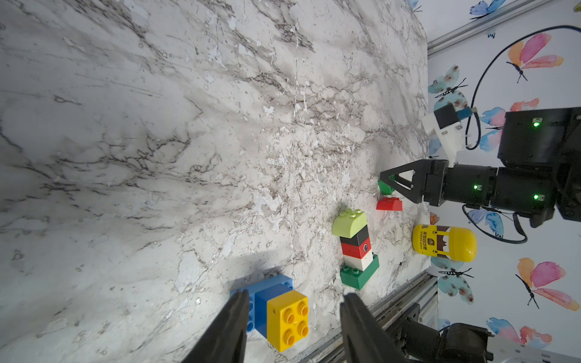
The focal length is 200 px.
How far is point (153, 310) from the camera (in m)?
0.155
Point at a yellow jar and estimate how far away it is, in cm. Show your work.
Position in the image: (430, 237)
Endpoints: (443, 254), (447, 226)
Apparent size = √((447 − 443)² + (254 − 226)²) = 28 px
Real size ≈ 6.3 cm
Depth = focal length × real size / apparent size = 200 × 6.3 / 28 = 45.0 cm
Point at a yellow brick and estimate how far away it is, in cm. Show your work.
Position in the image: (287, 308)
Endpoints: (266, 321), (307, 321)
Apparent size = 307 − 266 = 41 px
Real size ≈ 3.6 cm
Depth = focal length × real size / apparent size = 200 × 3.6 / 41 = 17.6 cm
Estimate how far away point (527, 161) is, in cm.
23.5
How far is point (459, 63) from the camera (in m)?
0.665
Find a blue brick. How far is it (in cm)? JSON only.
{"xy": [281, 279], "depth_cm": 22.0}
